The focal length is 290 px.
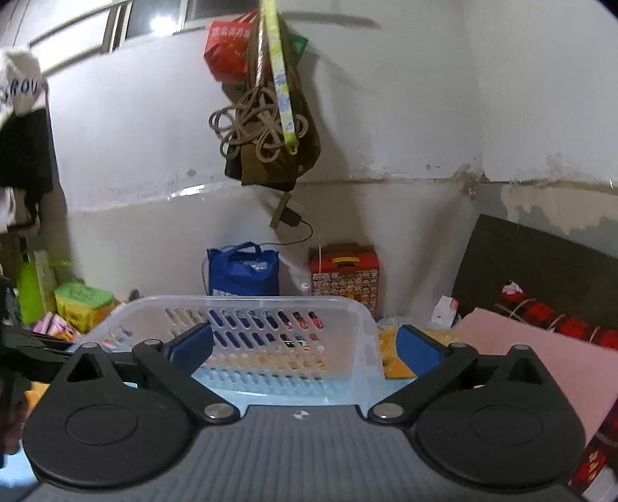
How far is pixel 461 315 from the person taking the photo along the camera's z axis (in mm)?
1049

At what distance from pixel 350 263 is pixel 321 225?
0.18 metres

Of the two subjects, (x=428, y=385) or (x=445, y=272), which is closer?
(x=428, y=385)

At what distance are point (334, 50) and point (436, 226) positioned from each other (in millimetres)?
811

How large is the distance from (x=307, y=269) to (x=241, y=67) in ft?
2.47

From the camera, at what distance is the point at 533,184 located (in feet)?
2.50

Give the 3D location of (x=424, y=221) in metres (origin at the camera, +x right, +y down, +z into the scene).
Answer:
(0.480, -0.153, 1.089)

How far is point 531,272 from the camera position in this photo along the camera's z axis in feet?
2.41

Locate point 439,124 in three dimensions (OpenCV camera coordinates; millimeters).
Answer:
(540, -545, 985)

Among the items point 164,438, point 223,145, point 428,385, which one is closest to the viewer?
point 164,438

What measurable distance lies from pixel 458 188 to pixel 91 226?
5.041 feet

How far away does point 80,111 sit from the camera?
800mm

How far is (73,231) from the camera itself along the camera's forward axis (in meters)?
0.93

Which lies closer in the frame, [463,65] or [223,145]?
[223,145]

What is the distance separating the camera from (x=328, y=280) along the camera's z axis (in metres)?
1.06

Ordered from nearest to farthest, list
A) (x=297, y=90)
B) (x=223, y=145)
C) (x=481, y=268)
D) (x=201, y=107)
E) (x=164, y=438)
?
1. (x=164, y=438)
2. (x=297, y=90)
3. (x=223, y=145)
4. (x=201, y=107)
5. (x=481, y=268)

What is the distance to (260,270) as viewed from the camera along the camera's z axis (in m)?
0.93

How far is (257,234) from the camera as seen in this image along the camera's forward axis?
3.398 ft

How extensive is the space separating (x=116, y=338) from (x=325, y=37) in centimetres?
113.5

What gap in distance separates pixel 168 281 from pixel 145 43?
3.251 ft

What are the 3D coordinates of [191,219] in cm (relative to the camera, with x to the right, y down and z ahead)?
(-42.0, -14.3, 99.1)

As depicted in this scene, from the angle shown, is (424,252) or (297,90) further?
(424,252)

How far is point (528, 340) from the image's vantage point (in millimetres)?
563
